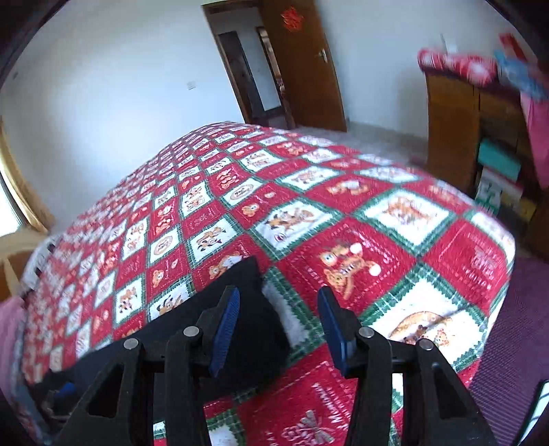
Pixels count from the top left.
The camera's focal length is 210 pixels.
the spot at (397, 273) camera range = 14.2 cm
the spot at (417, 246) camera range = 15.0 cm
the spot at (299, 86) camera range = 216.7 cm
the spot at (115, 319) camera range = 26.2 cm
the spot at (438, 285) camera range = 11.8 cm
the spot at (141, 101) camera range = 152.7 cm
